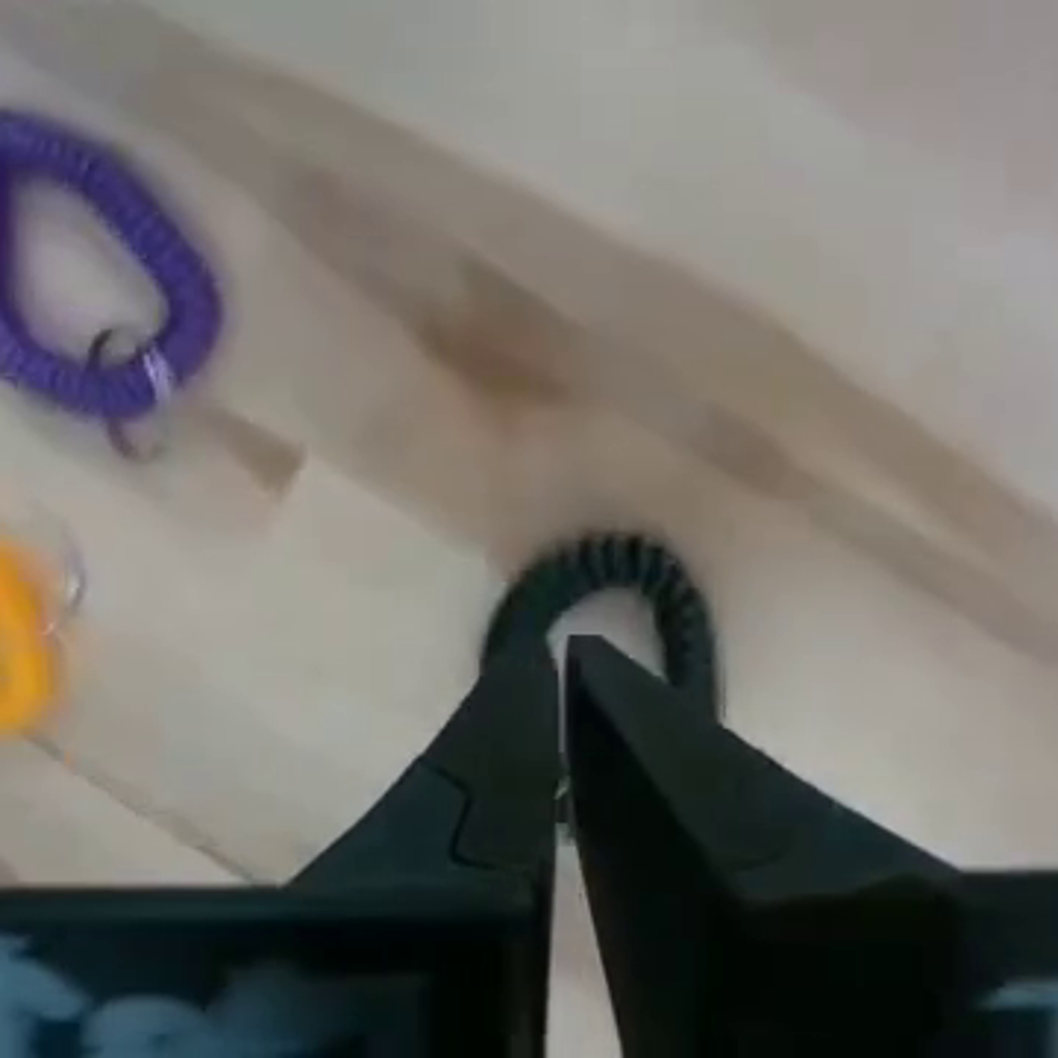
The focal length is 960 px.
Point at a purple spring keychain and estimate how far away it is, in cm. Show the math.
Pixel: (22, 148)
Endpoints: (6, 377), (131, 174)
Size in the image = √((131 − 6)² + (377 − 174)²) = 238 px
Real size ≈ 4.2 cm
Depth = focal length × real size ÷ size in the image = 960 × 4.2 ÷ 238 = 16.9 cm
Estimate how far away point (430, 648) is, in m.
0.174
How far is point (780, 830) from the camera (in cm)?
6.3
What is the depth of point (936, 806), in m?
0.161
